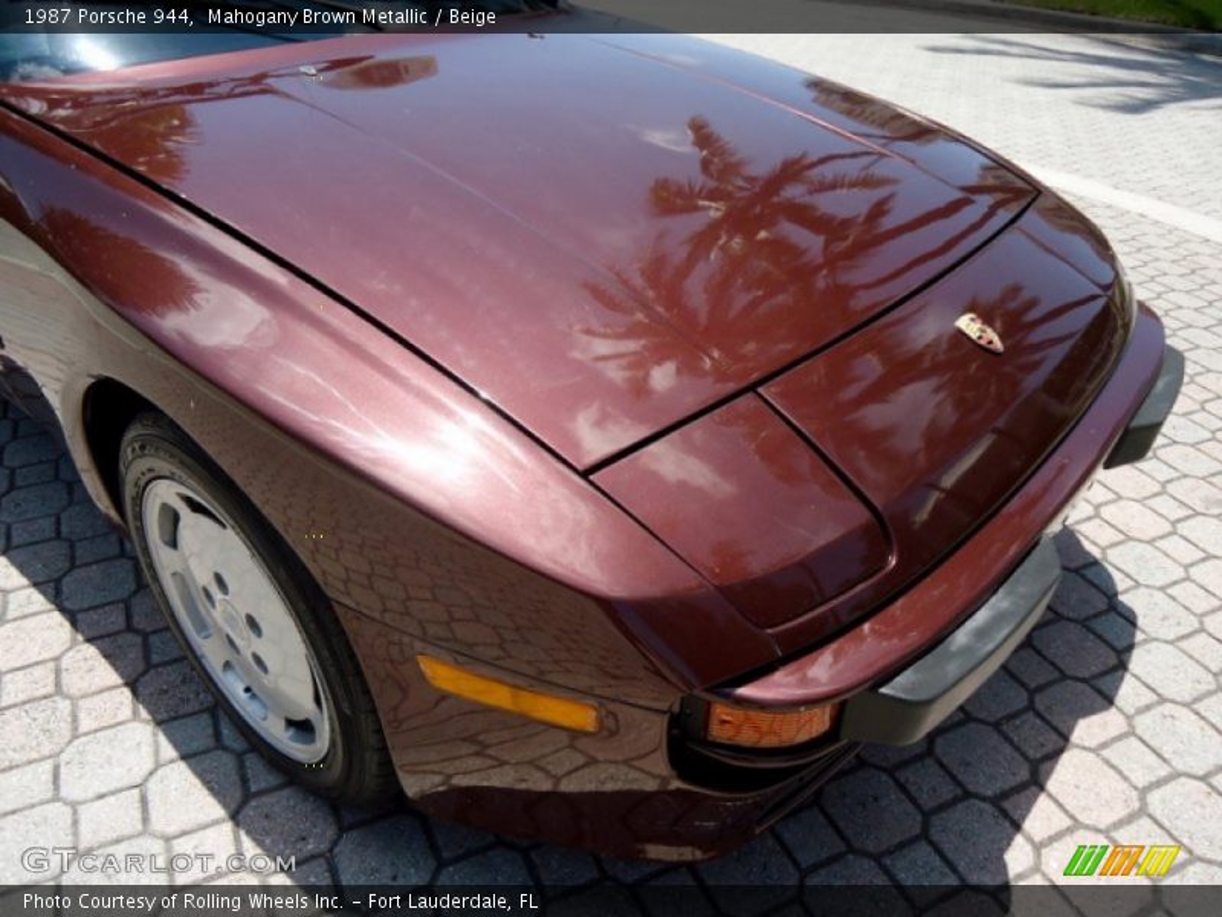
What distance separates the front wheel at 249,618 from the camera (m)? Number only. -> 1.70
How wide does the black tire at 306,602 measure (m)? Number only. -> 0.18
Give the true size of the front wheel at 249,618 along its longest axis. Report lengths in m. Number only. -> 0.58
Would you say the front wheel at 249,618 is wider than 0.09 m? (yes/no) -> Yes
Which is largest, the black tire at 306,602 or the car hood at 561,204? -> car hood
How far is the black tire at 306,602 from the car hood at 561,204 (m)? Number only. -> 0.60
